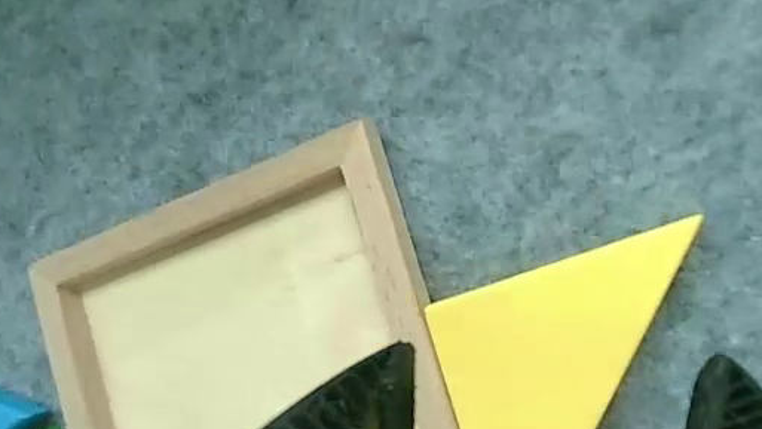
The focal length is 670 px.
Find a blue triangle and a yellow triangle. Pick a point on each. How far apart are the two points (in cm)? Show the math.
Blue triangle: at (3, 420), depth ≈ 21.1 cm
Yellow triangle: at (535, 346), depth ≈ 15.5 cm
Difference across the image ≈ 16.4 cm
Depth difference = 21.1 − 15.5 = 5.6 cm
Distance = √(difference across the image² + depth difference²) = √(16.4² + 5.6²) = 17.3 cm
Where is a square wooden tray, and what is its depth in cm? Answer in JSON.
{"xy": [195, 318], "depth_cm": 19.5}
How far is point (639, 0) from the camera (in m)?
0.156
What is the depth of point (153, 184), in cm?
20.3
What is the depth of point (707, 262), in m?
0.151
